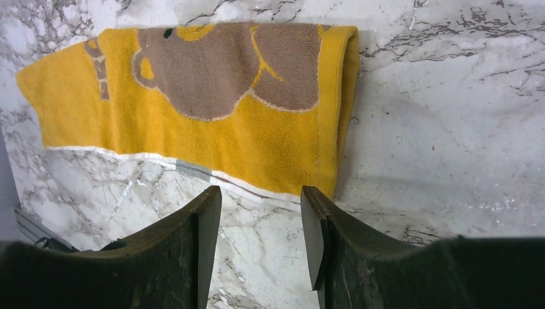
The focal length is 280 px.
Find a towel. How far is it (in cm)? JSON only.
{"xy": [218, 100], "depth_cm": 21.7}
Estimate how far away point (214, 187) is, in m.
0.14
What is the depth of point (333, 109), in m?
0.16
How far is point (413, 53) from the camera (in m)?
0.15
